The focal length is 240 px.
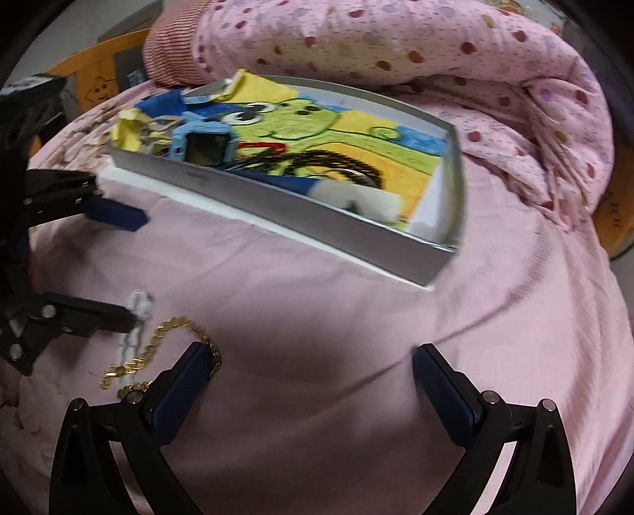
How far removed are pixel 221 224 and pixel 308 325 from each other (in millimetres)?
85

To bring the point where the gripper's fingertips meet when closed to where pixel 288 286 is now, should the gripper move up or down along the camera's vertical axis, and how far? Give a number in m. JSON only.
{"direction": "up", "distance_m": 0.031}

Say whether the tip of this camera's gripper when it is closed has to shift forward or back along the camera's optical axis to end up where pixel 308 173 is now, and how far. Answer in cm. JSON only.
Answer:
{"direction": "forward", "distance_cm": 4.7}

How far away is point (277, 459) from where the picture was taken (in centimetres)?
7.6

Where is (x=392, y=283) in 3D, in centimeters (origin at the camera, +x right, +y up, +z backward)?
(4.4, -0.4, -13.0)

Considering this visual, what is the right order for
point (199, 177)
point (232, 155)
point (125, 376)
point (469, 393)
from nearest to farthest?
point (469, 393), point (125, 376), point (199, 177), point (232, 155)

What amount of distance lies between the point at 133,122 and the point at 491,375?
1.276ft

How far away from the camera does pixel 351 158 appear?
0.188 meters

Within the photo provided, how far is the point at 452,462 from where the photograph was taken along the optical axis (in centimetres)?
7.0

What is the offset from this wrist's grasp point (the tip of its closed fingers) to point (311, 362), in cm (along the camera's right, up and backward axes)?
(-0.2, -0.1, 2.7)

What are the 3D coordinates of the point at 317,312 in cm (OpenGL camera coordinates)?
(0.2, -1.7, -11.6)

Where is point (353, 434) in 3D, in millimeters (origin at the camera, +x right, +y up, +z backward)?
(16, -64, -83)

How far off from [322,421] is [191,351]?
62mm

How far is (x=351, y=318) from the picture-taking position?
0.116m

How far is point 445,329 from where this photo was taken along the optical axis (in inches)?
4.36

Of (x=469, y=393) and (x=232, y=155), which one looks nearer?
(x=469, y=393)

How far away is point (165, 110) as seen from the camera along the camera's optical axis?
21.9 centimetres

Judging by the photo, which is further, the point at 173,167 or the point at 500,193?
the point at 500,193

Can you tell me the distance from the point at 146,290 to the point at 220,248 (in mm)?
50

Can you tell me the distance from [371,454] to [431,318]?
7.4 cm

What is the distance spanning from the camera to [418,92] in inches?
9.89

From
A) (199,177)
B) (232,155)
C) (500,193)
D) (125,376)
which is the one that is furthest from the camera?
(500,193)

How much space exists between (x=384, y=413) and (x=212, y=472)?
7.7 centimetres

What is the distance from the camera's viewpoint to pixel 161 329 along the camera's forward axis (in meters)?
0.104

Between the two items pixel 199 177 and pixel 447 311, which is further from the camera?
pixel 199 177

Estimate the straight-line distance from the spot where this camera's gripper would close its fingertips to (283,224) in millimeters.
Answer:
72

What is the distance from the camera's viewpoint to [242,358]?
101 millimetres
